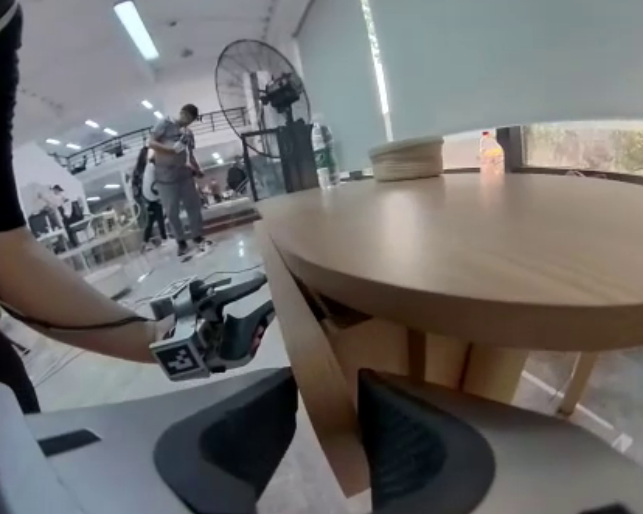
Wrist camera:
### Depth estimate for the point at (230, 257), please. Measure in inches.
85.6 in

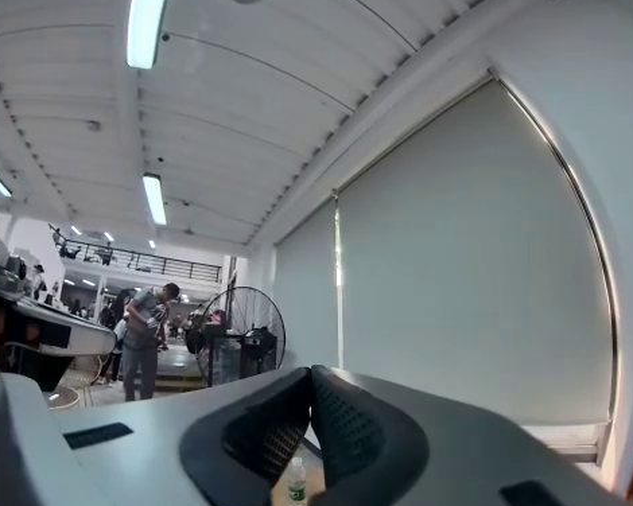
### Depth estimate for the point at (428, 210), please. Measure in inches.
53.0 in

